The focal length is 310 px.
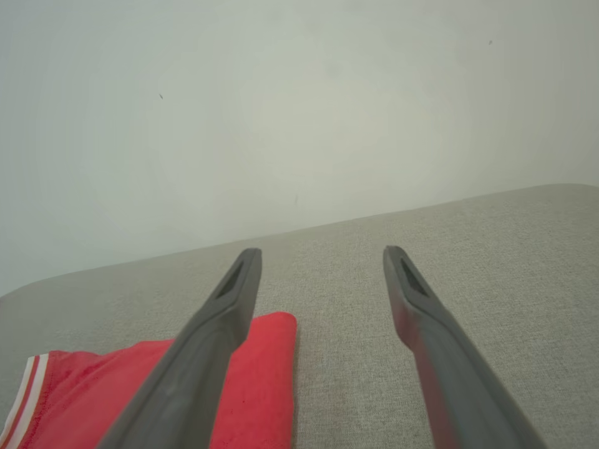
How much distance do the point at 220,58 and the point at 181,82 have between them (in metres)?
0.08

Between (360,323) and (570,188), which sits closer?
(360,323)

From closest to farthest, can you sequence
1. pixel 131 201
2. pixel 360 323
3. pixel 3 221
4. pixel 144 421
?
1. pixel 144 421
2. pixel 360 323
3. pixel 131 201
4. pixel 3 221

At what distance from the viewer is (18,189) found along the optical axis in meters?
0.72

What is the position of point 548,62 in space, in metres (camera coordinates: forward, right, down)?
(0.461, 0.404, -0.266)

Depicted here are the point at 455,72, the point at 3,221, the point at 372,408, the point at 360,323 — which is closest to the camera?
the point at 372,408

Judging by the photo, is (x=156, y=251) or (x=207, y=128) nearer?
(x=207, y=128)

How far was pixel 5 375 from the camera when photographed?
1.063 feet

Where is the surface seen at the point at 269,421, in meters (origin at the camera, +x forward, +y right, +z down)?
(0.173, -0.018, 0.117)

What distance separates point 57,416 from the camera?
0.729ft

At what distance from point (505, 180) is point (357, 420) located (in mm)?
545

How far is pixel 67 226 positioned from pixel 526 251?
2.864ft

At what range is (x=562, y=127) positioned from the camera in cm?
48.9

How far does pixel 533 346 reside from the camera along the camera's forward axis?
184 millimetres

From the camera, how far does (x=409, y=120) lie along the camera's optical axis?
1.748 ft

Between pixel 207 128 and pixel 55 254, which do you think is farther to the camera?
pixel 55 254

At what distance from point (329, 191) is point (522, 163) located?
363 millimetres

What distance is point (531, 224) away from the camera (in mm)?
315

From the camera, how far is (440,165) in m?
0.55

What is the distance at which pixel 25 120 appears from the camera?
0.66 meters

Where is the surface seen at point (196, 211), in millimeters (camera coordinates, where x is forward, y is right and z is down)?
(667, -214, -26)

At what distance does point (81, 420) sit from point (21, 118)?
0.69 metres

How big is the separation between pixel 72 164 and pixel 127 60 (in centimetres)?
25.1
